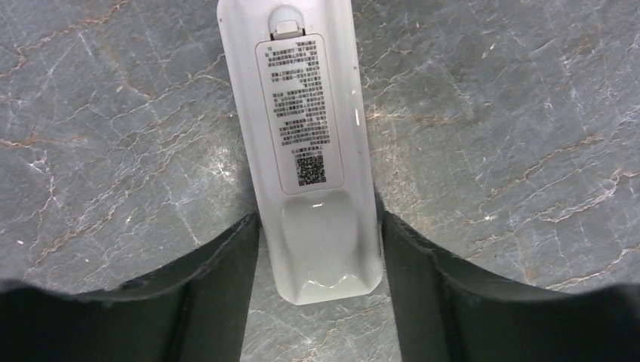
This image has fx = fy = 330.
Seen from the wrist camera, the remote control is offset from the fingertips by 0.2 cm left.
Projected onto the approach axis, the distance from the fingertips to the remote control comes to 1.1 cm.
